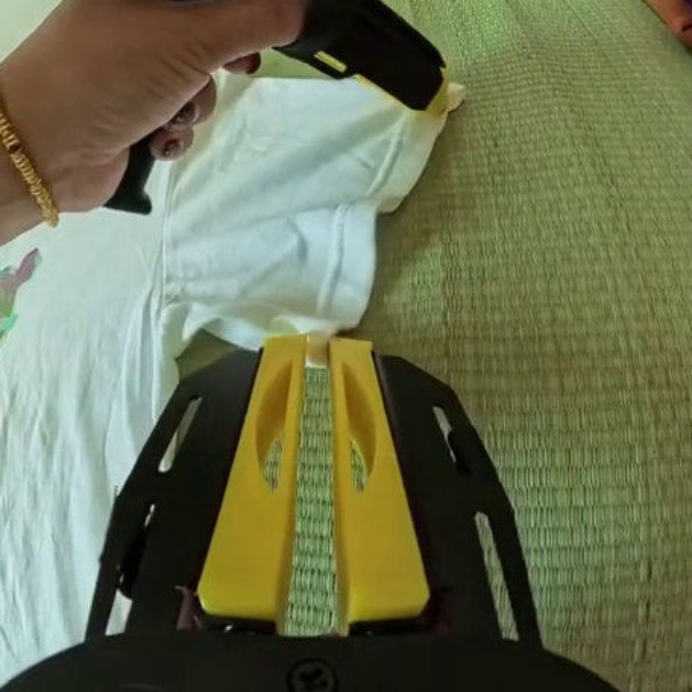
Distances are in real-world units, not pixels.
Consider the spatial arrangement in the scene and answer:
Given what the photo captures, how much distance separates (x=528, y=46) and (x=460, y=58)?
0.049 meters

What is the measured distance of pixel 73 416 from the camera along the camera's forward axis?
223 millimetres

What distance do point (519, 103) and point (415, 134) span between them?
0.068 m

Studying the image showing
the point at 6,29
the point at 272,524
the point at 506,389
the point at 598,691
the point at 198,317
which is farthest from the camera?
the point at 6,29

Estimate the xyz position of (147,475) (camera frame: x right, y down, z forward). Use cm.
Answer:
(-3.8, 2.5, 7.3)

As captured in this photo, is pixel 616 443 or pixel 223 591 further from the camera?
pixel 616 443

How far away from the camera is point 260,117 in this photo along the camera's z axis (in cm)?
27.4

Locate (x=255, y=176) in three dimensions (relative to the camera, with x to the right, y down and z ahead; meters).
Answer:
(-0.056, -0.106, 0.251)

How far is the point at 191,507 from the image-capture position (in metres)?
0.069

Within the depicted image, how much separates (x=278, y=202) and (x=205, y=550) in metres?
0.209

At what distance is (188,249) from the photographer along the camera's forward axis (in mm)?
244

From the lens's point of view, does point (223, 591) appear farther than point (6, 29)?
No

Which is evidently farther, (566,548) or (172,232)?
(172,232)

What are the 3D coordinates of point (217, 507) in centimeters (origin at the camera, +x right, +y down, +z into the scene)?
(-2.3, 2.9, 7.0)

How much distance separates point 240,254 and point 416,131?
4.77 inches

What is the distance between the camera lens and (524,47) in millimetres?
234

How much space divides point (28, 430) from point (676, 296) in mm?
371

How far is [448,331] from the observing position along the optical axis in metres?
0.177

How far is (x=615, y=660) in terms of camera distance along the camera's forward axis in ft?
0.358

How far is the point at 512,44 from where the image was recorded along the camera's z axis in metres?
0.238

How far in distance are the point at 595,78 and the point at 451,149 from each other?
116mm

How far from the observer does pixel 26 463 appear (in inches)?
8.66

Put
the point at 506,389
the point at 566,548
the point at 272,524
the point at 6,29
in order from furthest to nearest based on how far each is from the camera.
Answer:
the point at 6,29 → the point at 506,389 → the point at 566,548 → the point at 272,524
